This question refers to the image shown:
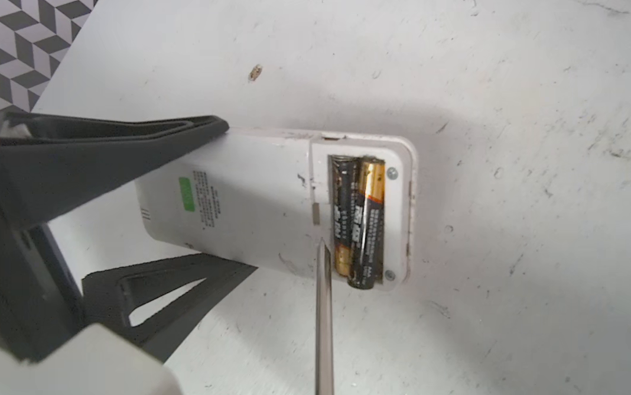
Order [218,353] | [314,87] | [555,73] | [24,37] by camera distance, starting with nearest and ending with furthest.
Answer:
1. [555,73]
2. [218,353]
3. [314,87]
4. [24,37]

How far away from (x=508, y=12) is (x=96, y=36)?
44.0 centimetres

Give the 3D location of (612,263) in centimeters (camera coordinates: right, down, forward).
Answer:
(10.1, 2.1, 13.5)

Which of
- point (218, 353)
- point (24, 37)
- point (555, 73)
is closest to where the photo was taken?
point (555, 73)

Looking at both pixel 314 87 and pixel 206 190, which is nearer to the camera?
pixel 206 190

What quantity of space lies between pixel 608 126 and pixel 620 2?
5.2 centimetres

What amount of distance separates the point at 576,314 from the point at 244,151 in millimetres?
132

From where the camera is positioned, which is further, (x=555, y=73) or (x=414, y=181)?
(x=555, y=73)

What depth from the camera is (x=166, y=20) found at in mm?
373

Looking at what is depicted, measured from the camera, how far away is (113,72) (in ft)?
1.30

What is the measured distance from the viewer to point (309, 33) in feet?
0.85

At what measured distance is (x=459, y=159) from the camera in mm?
176

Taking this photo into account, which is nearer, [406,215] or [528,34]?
[406,215]

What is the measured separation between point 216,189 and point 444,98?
0.11 metres

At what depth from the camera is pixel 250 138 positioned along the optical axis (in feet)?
0.52

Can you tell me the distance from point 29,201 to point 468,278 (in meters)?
0.15

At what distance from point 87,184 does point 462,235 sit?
13.9 cm

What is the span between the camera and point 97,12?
48.0 centimetres

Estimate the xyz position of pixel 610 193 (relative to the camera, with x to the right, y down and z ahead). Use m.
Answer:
(0.105, -0.001, 0.143)

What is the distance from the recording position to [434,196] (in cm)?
17.6

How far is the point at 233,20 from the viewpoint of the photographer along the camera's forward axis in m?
0.31

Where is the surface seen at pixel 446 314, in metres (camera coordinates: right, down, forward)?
(0.052, 0.044, 0.157)

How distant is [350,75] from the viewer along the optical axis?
0.23 m
